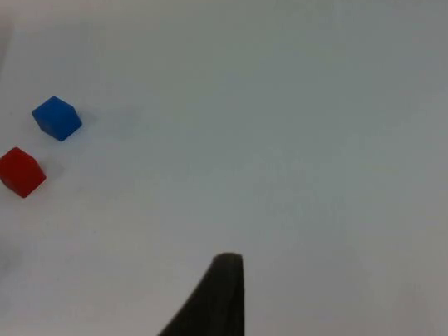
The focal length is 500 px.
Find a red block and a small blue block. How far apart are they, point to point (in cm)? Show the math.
Red block: pixel (21, 173), depth: about 46.1 cm
Small blue block: pixel (56, 117), depth: about 50.0 cm
Offset in the image plane: about 5.5 cm
Depth offset = 50.0 - 46.1 = 3.9 cm
Straight-line distance = sqrt(offset in the image plane^2 + depth offset^2) = sqrt(5.5^2 + 3.9^2) = 6.7 cm
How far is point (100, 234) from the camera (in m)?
0.445
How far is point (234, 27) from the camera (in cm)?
63.0
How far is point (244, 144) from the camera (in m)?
0.508
